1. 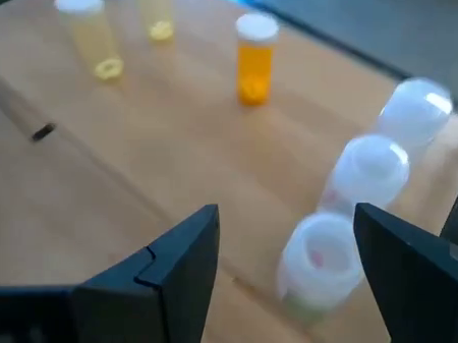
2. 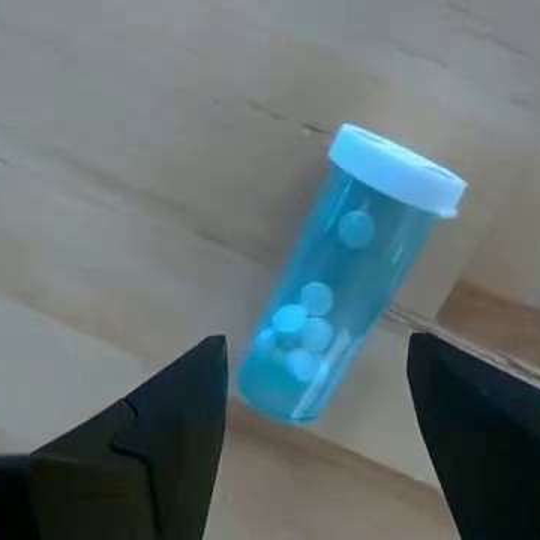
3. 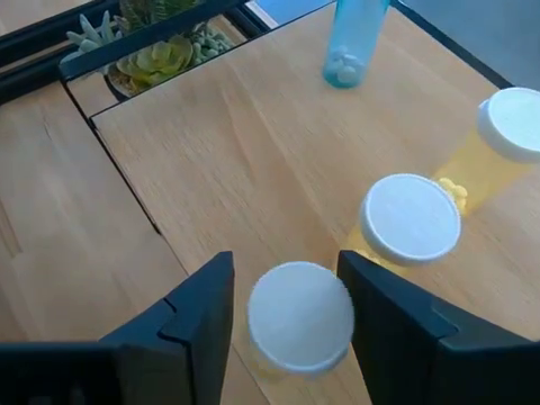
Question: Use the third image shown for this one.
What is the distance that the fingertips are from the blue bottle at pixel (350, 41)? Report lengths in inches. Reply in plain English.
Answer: roughly 5 inches

